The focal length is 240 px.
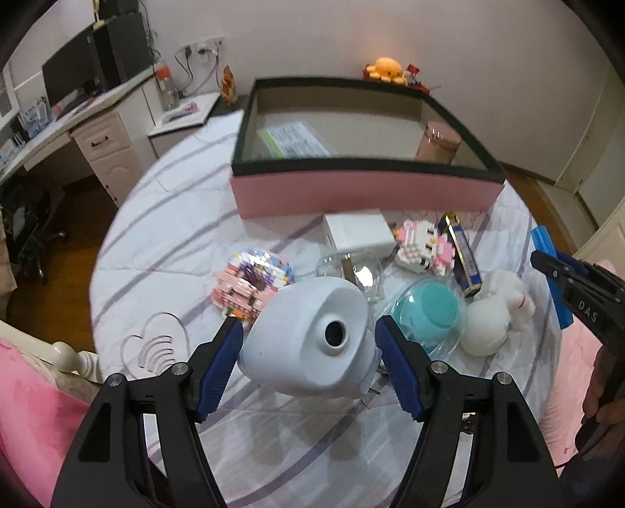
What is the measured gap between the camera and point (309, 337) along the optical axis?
7.7cm

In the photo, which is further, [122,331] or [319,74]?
[319,74]

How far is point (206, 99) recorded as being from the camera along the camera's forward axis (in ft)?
3.21

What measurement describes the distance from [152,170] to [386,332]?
1.041 ft

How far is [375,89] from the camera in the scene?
0.30 meters

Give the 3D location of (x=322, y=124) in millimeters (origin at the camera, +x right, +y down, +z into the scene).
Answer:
(21, -184, 297)

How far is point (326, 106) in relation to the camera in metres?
0.33

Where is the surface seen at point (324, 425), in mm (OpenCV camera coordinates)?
(11, 104, 123)

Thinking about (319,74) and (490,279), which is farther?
(319,74)

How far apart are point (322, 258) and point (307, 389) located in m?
0.12

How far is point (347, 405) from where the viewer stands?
13.0 centimetres

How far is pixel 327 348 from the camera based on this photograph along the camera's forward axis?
78 millimetres

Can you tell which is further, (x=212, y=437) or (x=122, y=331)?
(x=122, y=331)

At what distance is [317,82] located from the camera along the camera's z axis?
0.966 ft

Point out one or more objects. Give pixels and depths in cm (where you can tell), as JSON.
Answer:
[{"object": "pink lidded jar", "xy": [437, 142], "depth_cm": 21.4}, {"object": "clear glass", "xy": [350, 274]}, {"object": "white figurine", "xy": [496, 312], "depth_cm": 12.1}, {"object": "blue-gold box", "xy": [461, 250], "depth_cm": 17.7}, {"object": "white box", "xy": [355, 230], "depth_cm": 18.1}, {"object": "printed packet", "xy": [292, 140], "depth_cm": 21.6}]

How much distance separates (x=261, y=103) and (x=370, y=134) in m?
0.17

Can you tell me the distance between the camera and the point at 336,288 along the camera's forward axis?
87 millimetres

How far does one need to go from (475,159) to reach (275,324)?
0.30 metres
